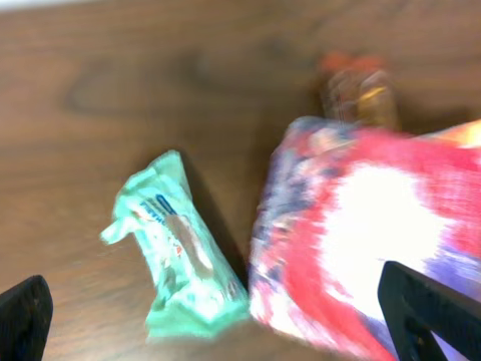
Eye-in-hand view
the green packet at (x=201, y=302) position wrt fingertips = Left: 0.1 inches, down: 3.1 inches, forward: 3.0 inches.
